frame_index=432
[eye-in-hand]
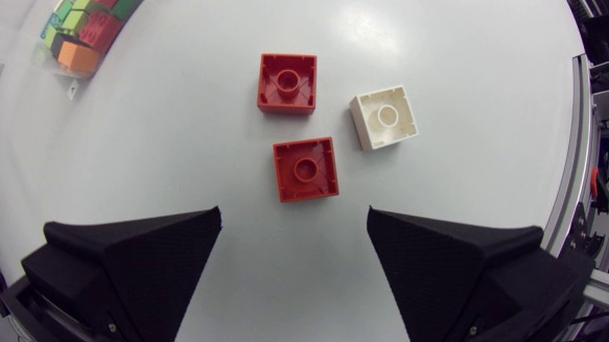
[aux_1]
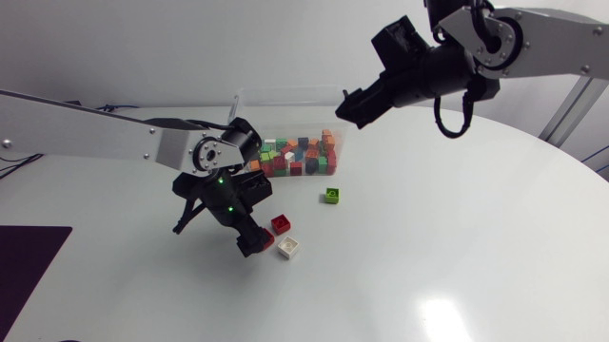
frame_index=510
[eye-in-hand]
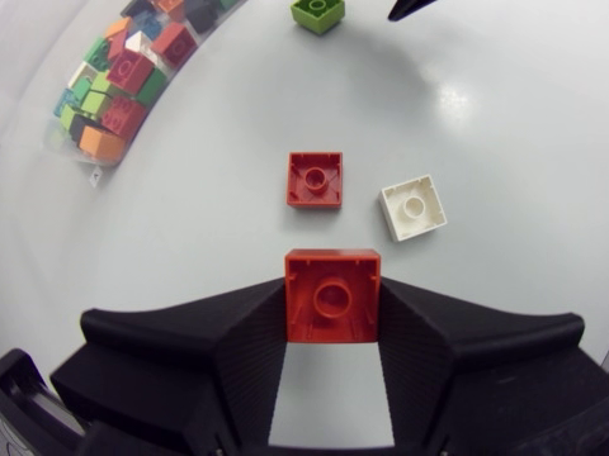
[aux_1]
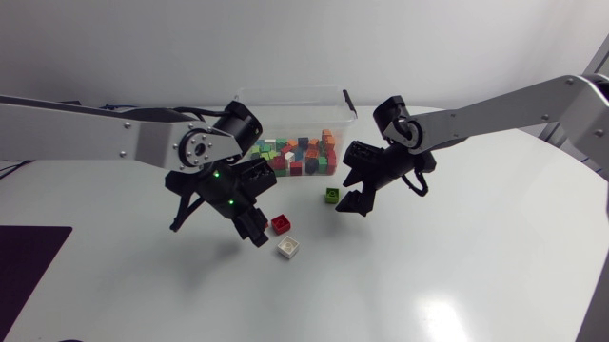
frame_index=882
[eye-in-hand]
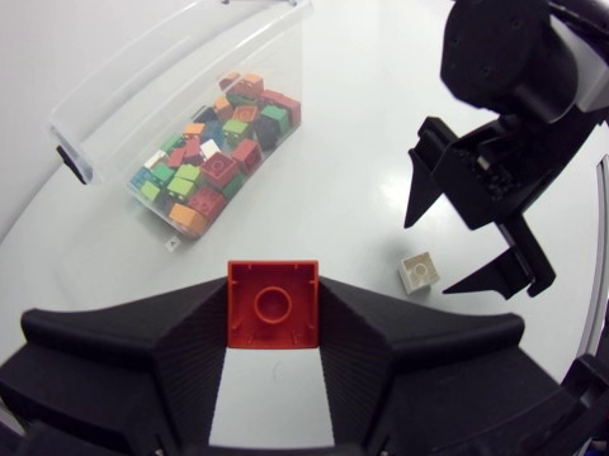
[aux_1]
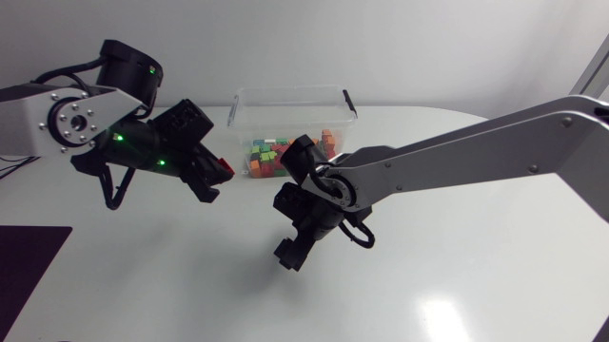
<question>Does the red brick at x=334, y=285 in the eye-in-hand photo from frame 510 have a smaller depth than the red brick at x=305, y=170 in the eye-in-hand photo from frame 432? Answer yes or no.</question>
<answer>Yes.</answer>
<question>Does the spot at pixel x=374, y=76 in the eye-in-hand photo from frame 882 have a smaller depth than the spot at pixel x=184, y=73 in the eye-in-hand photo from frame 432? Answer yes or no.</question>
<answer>No.</answer>
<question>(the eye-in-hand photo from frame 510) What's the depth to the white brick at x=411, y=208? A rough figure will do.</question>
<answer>0.16 m.</answer>
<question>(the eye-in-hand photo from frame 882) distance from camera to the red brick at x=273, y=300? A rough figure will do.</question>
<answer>0.10 m.</answer>
